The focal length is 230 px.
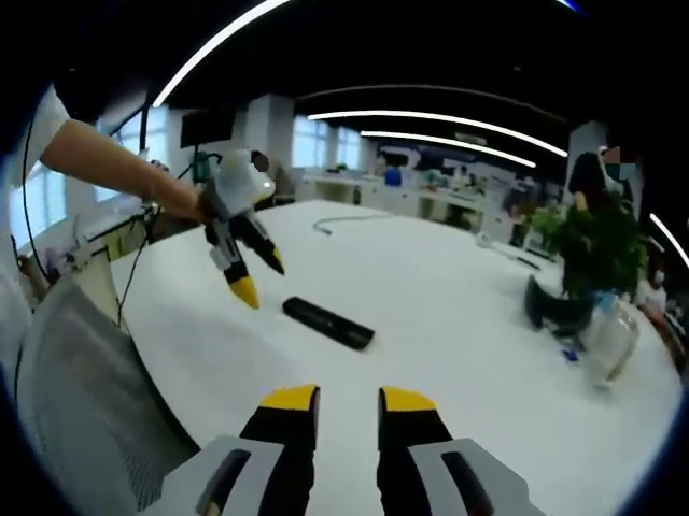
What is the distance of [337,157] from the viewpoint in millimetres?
5406

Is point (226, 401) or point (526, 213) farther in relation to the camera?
point (526, 213)

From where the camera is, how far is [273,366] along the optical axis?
25.3cm

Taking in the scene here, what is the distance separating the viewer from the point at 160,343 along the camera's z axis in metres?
0.243

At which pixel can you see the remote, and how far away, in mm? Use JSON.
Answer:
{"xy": [328, 323], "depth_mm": 316}

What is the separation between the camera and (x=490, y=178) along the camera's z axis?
4.419m

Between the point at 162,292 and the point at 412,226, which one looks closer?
the point at 162,292

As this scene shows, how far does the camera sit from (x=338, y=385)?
0.778 ft

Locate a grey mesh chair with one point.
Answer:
[86,376]

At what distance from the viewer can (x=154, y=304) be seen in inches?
12.42

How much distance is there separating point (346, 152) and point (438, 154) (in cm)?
240.6

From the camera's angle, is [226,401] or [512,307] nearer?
[226,401]

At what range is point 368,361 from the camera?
274 mm

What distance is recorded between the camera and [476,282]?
501 mm

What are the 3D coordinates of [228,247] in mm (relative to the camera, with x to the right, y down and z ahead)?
(-148, -37, 260)

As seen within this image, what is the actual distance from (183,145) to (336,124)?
15.318ft

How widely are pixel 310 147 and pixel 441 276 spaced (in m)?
5.440

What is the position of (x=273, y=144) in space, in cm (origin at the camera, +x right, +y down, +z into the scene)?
(-128.1, -237.7, 343.3)

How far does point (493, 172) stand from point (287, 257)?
5930 millimetres
